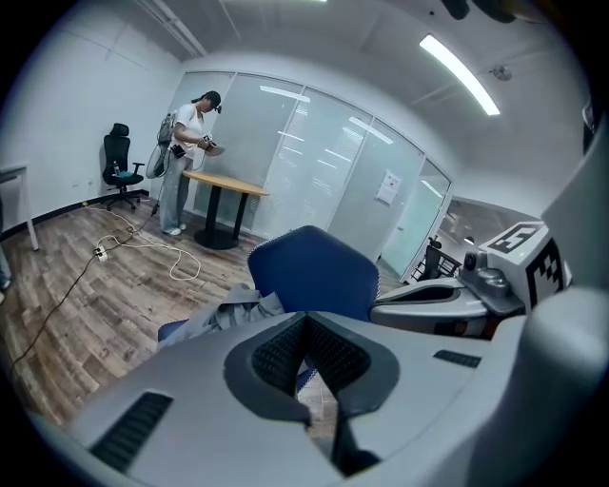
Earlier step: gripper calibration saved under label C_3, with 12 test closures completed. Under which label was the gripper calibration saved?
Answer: The gripper calibration was saved under label C_3.
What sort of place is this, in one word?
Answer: Office
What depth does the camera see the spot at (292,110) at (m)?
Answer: 1.54 metres
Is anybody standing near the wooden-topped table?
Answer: Yes, a person is standing beside it.
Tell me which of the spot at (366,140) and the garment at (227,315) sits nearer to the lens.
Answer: the garment at (227,315)
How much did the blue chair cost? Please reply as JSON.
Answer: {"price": null, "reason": "The photo can't show what the blue chair cost."}
